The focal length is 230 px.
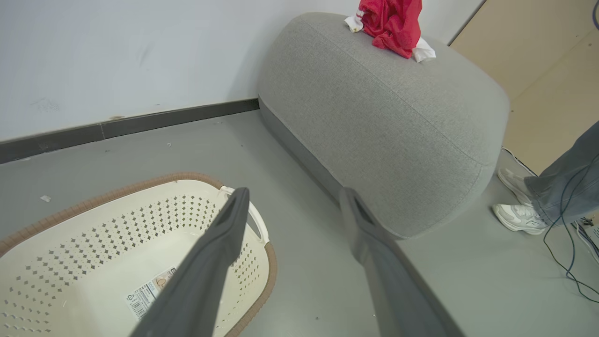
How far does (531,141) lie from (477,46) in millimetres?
760

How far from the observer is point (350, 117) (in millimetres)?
457

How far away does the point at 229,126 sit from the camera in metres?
0.667

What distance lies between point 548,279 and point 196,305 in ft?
4.216

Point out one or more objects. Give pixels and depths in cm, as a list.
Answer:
- seat [383, 121]: 42.0 cm
- dark skirting board [140, 124]: 52.8 cm

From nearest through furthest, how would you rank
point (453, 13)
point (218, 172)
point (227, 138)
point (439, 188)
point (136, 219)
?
point (136, 219) → point (439, 188) → point (218, 172) → point (227, 138) → point (453, 13)

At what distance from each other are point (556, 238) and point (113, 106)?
1755 millimetres

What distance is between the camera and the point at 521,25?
4.489 ft

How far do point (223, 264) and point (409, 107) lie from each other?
412mm

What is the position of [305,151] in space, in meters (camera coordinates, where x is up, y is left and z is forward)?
(0.030, -0.017, 0.590)

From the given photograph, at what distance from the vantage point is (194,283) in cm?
6.1

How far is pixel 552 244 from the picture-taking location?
0.983m

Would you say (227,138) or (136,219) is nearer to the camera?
(136,219)

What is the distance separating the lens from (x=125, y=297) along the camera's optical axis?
336mm

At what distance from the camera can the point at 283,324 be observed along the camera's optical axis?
1.312ft

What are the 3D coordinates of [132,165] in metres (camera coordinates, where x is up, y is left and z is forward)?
(-0.006, 0.350, 0.484)

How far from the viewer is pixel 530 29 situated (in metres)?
1.346

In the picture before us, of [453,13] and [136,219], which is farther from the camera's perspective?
[453,13]
